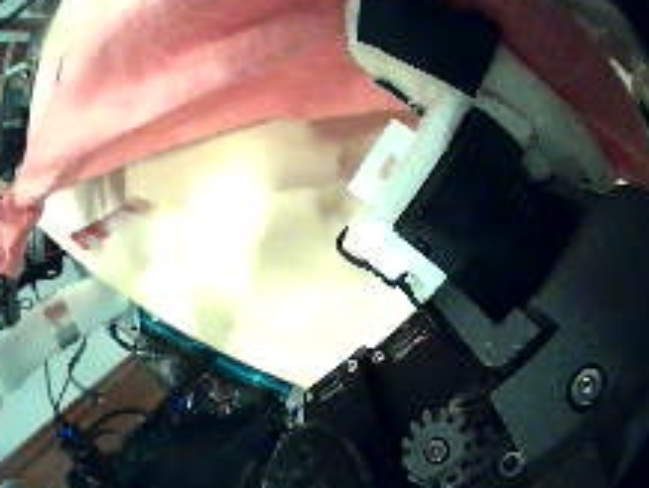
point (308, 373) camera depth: 23 centimeters.
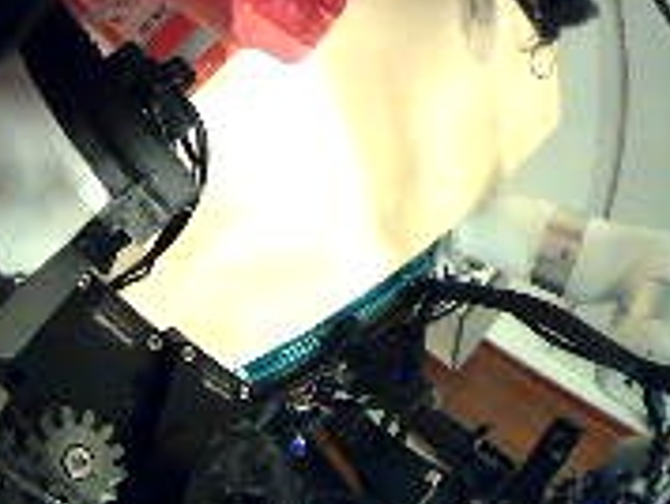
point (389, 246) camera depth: 24 centimeters.
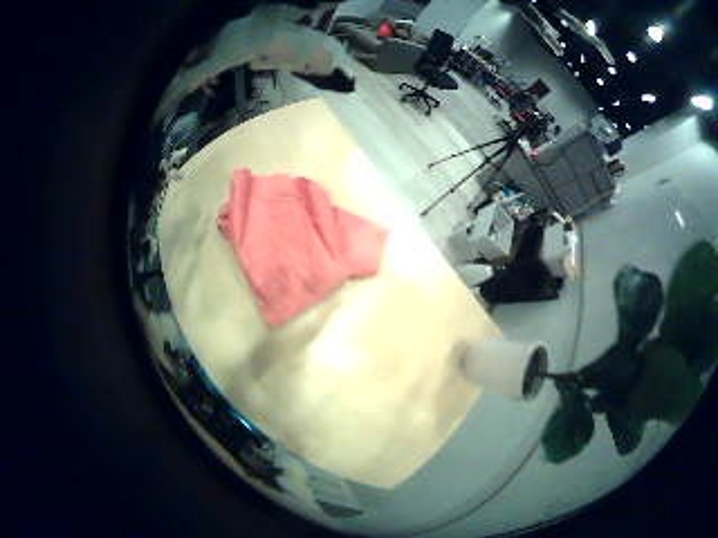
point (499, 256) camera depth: 130 centimeters.
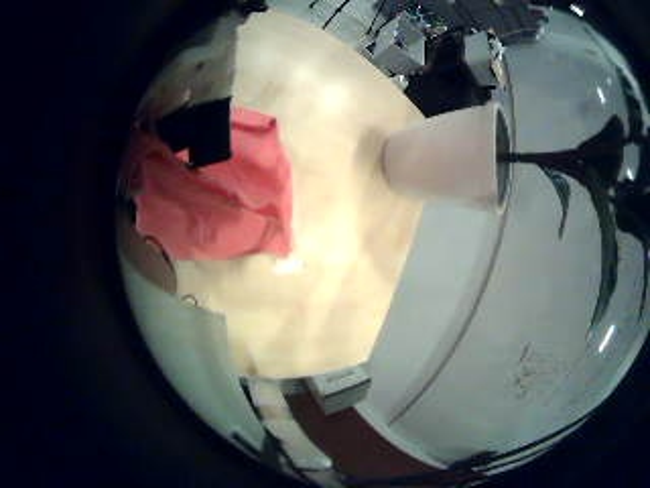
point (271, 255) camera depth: 19 centimeters.
